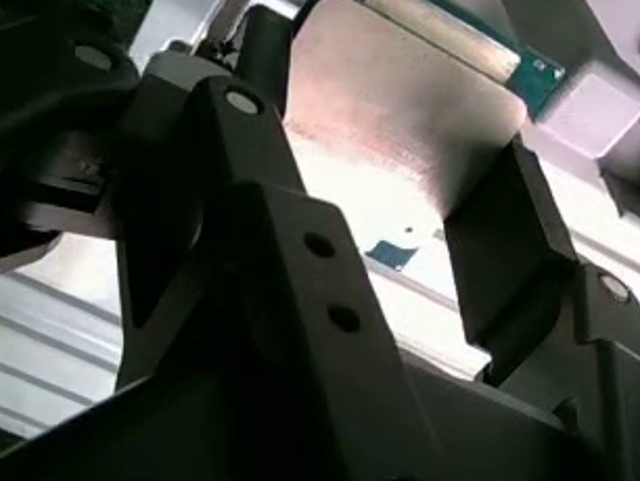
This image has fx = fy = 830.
**Estimate how far from the lens the surface at (325, 362) is. In cm, please. Roughly is fine. Answer in a sentence.**
I'd estimate 8 centimetres.

**Which of these is closer to the viewer: the surface at (208, 65) or the surface at (3, 53)? Answer in a sentence.**
Pretty sure it's the surface at (3, 53).

**Need depth of the surface at (193, 97) from the camera. In cm, please. Roughly is fine. Answer in a sentence.**
It's roughly 11 centimetres from the lens.

